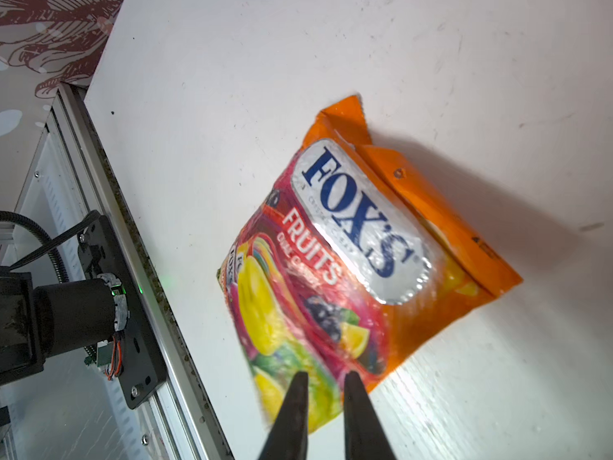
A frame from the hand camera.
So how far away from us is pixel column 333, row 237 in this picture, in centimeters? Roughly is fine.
13 centimeters, roughly.

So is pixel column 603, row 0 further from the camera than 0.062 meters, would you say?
Yep.

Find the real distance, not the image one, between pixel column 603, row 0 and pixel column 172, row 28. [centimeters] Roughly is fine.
About 32 centimeters.

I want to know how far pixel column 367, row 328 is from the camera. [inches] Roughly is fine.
Depth: 5 inches.

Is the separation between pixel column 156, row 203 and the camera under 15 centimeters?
Nope.

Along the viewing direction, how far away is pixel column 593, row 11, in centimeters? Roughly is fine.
Estimated at 11 centimeters.

